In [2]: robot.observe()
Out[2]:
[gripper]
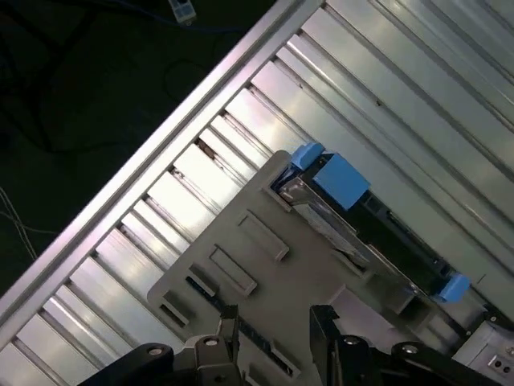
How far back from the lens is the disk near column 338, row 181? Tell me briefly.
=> About 174 mm.
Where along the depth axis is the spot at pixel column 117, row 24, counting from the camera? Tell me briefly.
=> It's roughly 1153 mm from the lens.
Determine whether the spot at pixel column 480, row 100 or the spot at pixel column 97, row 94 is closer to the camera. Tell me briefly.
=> Closer: the spot at pixel column 480, row 100
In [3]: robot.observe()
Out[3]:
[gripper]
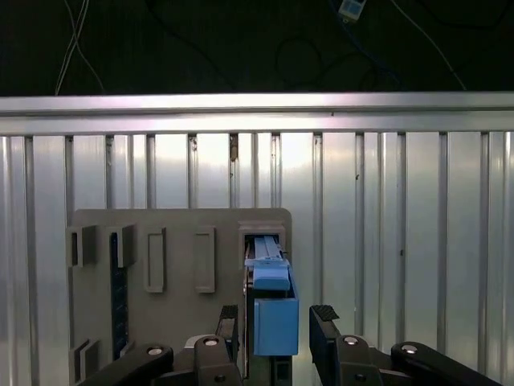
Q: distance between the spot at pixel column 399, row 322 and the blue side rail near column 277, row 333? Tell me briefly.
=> I'd say 215 mm.
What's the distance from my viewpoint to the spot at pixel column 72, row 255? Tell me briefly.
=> Maybe 277 mm.
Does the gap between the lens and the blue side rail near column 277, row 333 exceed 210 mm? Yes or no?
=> no
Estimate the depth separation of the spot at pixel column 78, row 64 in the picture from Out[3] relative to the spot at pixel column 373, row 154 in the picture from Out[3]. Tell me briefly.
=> Just about 830 mm.
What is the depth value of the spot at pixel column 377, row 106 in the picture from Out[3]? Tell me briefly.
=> I'd estimate 298 mm.
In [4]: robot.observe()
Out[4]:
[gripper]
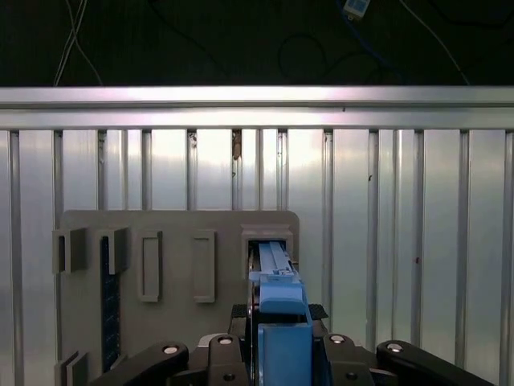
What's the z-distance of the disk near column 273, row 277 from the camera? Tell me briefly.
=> Around 146 mm.
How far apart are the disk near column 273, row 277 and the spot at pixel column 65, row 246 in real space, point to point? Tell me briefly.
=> Just about 191 mm.
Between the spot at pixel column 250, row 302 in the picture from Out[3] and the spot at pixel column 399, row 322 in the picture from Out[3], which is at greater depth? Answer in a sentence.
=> I think the spot at pixel column 399, row 322 in the picture from Out[3].
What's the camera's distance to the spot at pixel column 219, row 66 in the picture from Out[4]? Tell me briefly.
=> Somewhere near 1092 mm.
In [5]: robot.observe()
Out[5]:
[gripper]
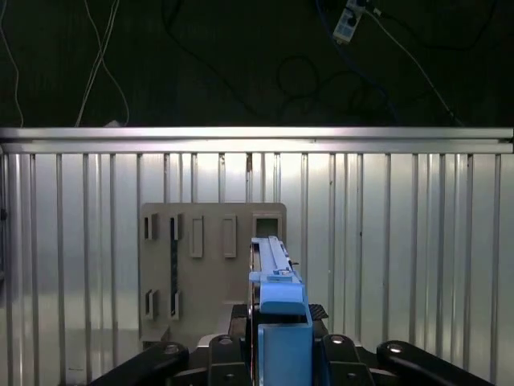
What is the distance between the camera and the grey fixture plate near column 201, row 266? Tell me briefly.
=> The depth is 454 mm.
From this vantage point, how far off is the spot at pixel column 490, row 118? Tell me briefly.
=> I'd estimate 1256 mm.
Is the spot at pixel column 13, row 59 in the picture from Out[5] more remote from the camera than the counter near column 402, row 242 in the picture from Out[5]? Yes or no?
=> yes
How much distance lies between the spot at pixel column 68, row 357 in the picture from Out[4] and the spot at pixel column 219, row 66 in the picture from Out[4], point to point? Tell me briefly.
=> It's about 1009 mm.
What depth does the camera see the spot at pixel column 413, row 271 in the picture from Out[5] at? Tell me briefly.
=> Approximately 458 mm.
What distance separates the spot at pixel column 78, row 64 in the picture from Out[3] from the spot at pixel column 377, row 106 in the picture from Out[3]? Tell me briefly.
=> approx 1185 mm
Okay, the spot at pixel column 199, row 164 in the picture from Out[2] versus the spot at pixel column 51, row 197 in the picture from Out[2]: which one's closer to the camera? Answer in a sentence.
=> The closer one is the spot at pixel column 199, row 164 in the picture from Out[2].
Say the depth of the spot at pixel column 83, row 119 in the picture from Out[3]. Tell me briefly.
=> Depth: 304 mm.
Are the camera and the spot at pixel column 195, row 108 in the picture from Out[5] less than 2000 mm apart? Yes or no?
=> yes
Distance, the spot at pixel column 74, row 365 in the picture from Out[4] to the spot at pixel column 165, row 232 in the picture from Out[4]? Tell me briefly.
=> About 129 mm apart.
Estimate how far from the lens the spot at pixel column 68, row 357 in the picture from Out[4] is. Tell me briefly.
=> About 268 mm from the camera.
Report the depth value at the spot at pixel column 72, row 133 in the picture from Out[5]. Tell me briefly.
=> 459 mm.
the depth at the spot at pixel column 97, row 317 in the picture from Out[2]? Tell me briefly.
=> Close to 326 mm.
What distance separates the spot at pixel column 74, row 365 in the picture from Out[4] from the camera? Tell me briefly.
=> About 258 mm.
